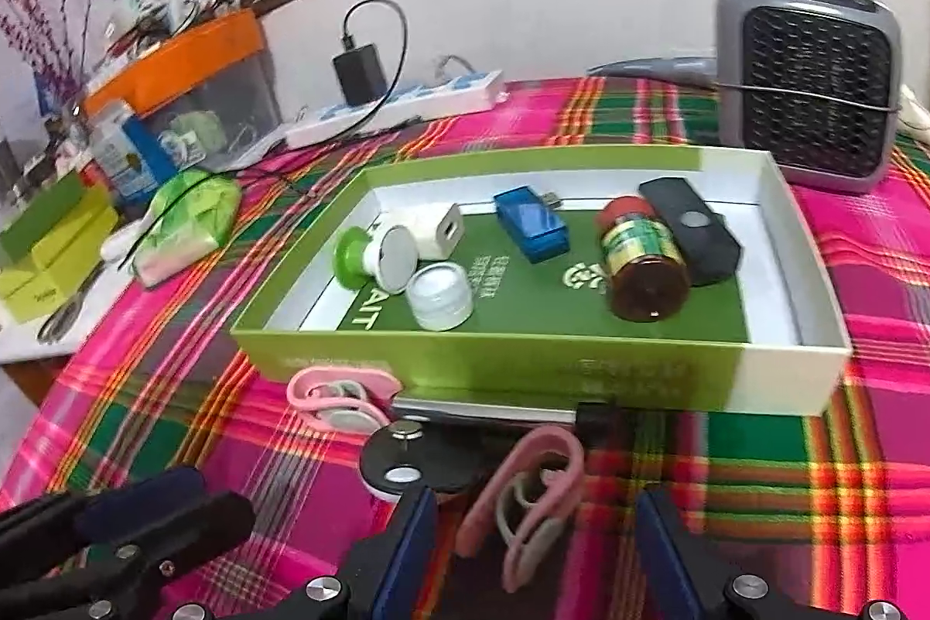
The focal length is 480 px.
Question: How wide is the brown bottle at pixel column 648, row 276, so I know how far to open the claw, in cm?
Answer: 3.0 centimetres

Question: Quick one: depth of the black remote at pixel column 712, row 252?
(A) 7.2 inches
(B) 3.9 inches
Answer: (A) 7.2 inches

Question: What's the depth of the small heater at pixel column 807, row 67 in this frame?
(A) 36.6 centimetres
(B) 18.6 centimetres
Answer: (B) 18.6 centimetres

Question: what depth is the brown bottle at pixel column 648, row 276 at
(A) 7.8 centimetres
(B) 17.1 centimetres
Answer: (B) 17.1 centimetres

